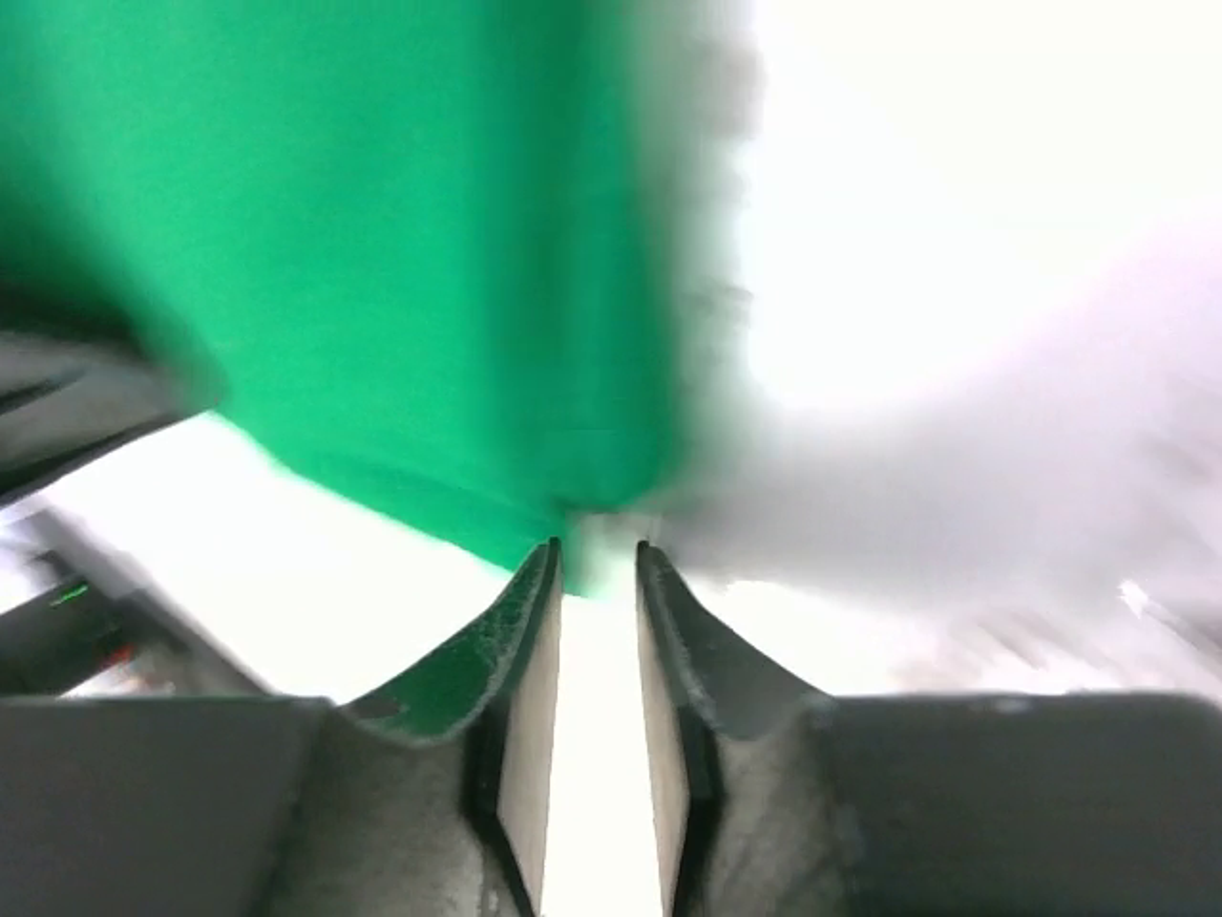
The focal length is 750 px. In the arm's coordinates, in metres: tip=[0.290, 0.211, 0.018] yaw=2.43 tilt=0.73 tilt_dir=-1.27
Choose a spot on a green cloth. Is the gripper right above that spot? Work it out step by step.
Green cloth: at (396, 209)
Going straight down, the gripper lands at: (627, 541)
Gap right in the picture ≈ -0.046 m
Gap up in the picture ≈ 0.064 m
Picture right, in the arm's axes = (cos(yaw), sin(yaw)) = (cos(2.43), sin(2.43)) = (-0.757, 0.653)
Picture up, in the arm's axes = (-sin(yaw), cos(yaw)) = (-0.653, -0.757)
Move = gap right * picture right + gap up * picture up = -0.046 * (-0.757, 0.653) + 0.064 * (-0.653, -0.757) = (-0.007, -0.078) m
Target = tip + move = (0.290, 0.211) + (-0.007, -0.078) = (0.283, 0.133) m
Length of the move = sqrt((-0.007)^2 + (-0.078)^2) = 0.078 m
Lined up (within 0.02 m)? 0.078 >= 0.02, so no
